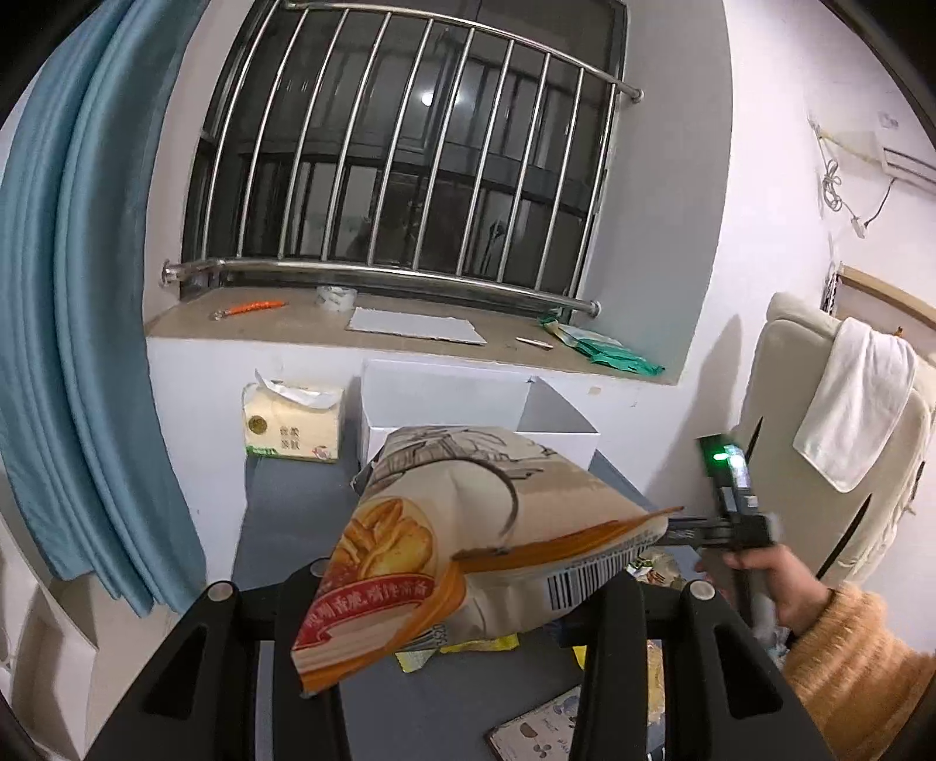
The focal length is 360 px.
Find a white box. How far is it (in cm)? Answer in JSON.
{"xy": [401, 394], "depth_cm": 54.4}
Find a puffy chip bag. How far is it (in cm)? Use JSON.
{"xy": [475, 532], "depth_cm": 7.2}
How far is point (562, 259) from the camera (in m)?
1.122
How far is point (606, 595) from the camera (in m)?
0.066
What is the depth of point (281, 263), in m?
0.816
